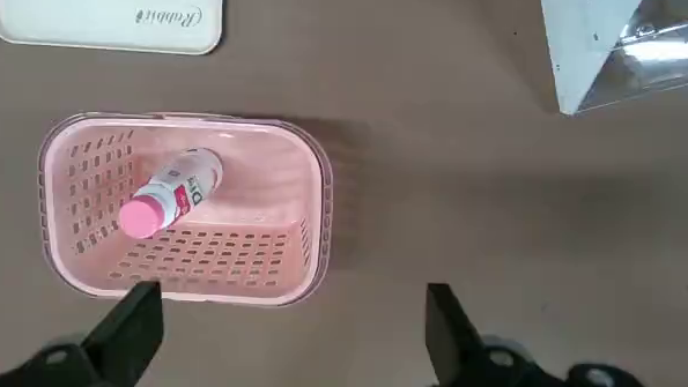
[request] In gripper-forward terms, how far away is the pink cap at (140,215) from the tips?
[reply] 258 mm
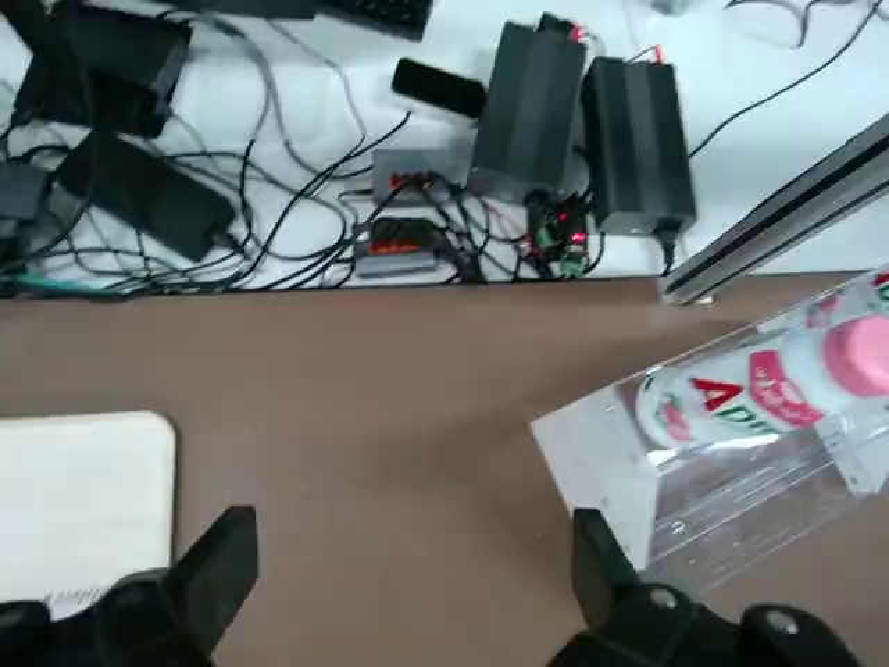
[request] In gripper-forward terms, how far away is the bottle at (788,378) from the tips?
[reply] 147 mm
